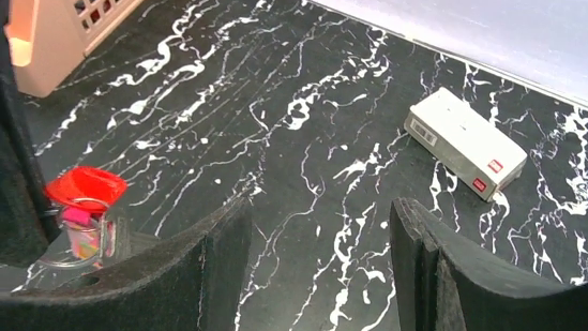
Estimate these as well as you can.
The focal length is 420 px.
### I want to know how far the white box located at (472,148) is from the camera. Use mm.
around 401 millimetres

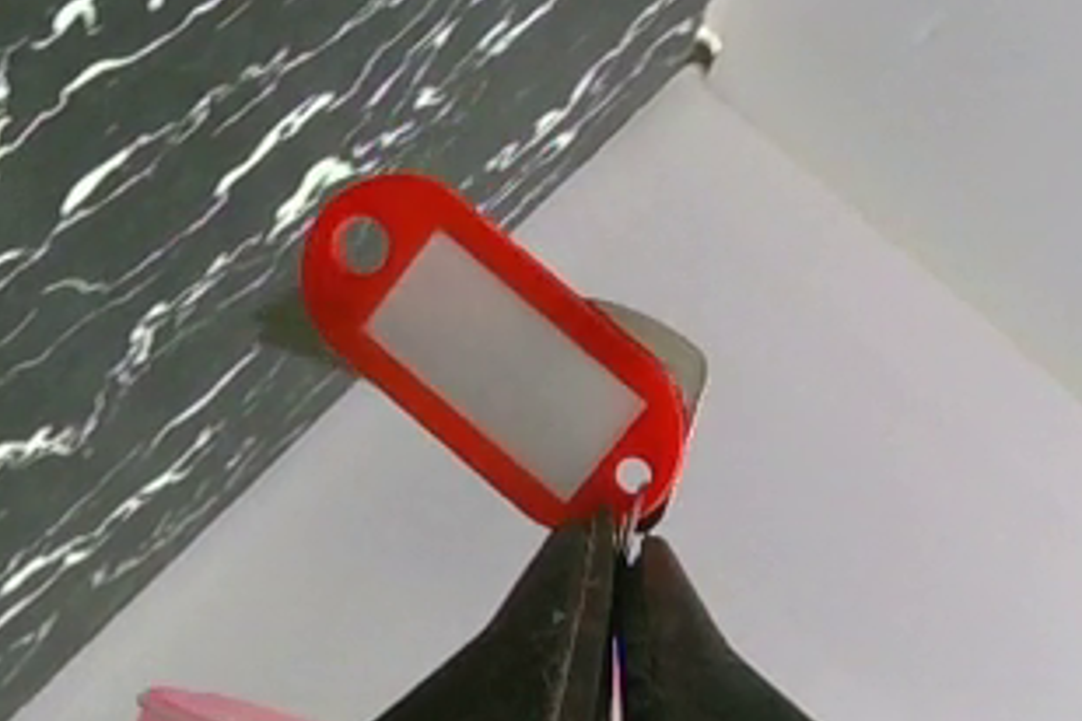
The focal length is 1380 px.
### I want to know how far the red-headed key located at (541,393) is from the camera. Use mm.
around 148 millimetres

